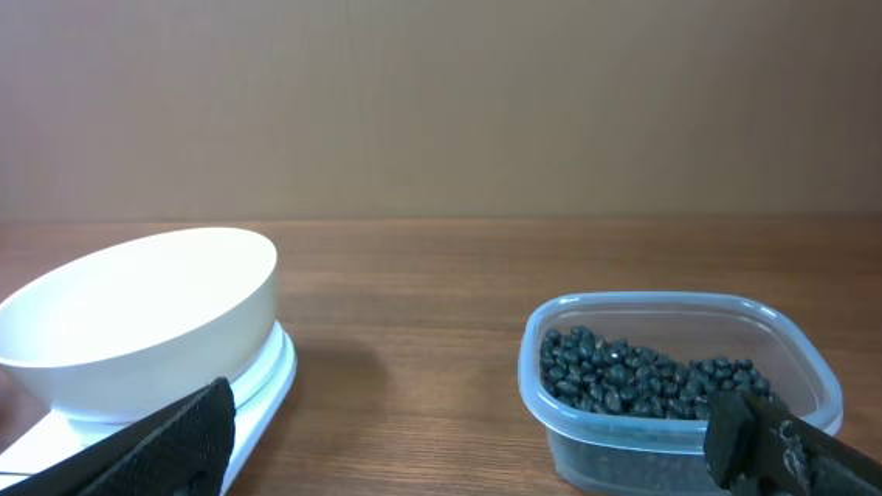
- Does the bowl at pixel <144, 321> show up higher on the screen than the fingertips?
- Yes.
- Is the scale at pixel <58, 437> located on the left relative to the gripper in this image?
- yes
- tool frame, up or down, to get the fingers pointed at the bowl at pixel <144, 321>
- Move down.
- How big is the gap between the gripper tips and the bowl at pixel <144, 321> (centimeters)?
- The gap is 36.9 centimeters.
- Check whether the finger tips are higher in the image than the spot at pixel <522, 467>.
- Yes.
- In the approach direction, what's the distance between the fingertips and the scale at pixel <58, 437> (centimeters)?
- The scale at pixel <58, 437> is 15.8 centimeters ahead.
